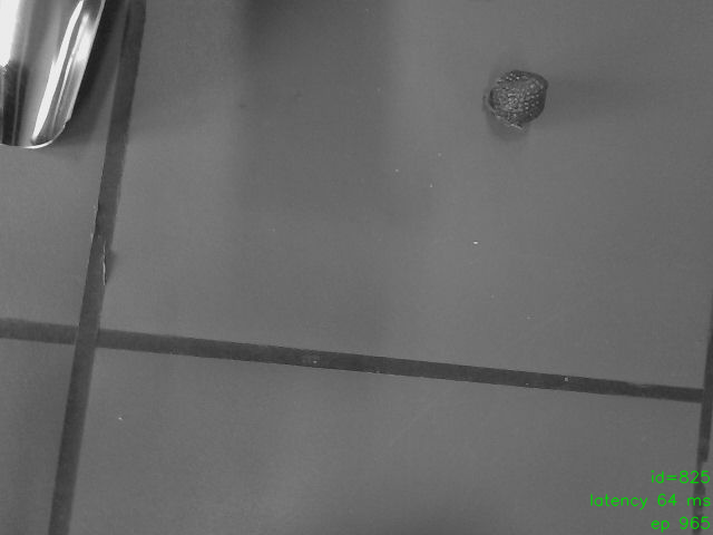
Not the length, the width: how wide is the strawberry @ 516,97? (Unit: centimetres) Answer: 3.3 centimetres.
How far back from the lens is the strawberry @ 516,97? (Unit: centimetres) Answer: 30.1 centimetres.
